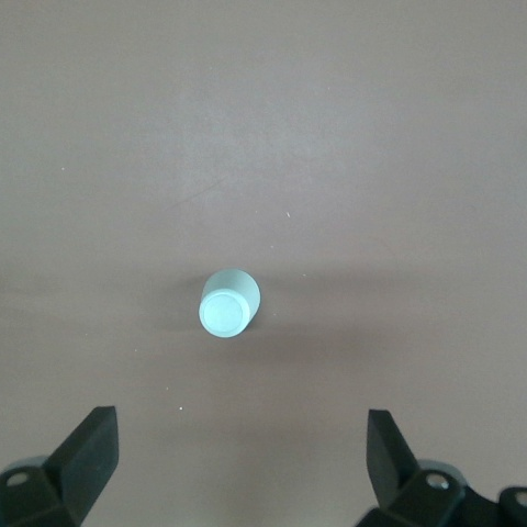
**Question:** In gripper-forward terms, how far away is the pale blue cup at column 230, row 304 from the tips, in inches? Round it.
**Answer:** 12

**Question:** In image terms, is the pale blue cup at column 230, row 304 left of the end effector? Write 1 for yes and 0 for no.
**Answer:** 1

